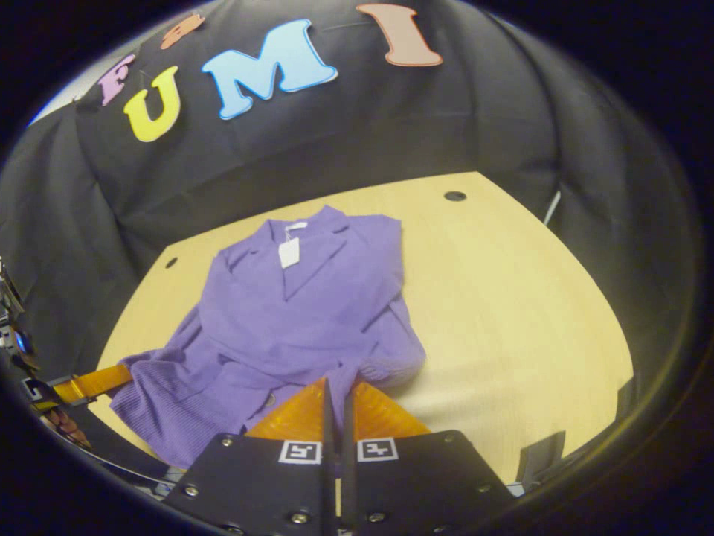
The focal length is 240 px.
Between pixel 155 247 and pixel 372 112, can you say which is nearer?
pixel 372 112

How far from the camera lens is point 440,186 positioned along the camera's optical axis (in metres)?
0.559

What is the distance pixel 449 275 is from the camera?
335mm

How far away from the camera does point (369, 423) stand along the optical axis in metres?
0.086

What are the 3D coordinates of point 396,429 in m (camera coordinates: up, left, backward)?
(-0.079, -0.019, -0.081)

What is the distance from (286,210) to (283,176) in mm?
112

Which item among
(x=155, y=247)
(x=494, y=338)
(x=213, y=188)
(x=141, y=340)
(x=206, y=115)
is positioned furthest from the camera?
(x=155, y=247)

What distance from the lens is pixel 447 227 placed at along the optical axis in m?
0.423

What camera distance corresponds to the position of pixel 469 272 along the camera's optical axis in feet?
1.079

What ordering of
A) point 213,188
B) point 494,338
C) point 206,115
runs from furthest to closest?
point 213,188 > point 206,115 > point 494,338

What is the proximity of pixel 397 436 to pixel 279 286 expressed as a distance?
1.120 ft

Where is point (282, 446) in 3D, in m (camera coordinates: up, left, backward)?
(-0.074, 0.025, -0.061)

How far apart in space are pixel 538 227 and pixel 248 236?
670 mm

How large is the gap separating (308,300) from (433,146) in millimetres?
558

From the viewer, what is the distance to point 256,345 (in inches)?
10.68

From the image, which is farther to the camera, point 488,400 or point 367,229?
point 367,229

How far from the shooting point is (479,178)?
0.559m

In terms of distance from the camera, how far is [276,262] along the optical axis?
43.8 cm

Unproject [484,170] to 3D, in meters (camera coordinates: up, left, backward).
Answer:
(0.325, -0.381, -0.576)

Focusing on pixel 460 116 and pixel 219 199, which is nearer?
pixel 460 116

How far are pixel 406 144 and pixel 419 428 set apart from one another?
66.2cm

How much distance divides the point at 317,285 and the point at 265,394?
19.9 cm

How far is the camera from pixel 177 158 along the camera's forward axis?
20.36 inches
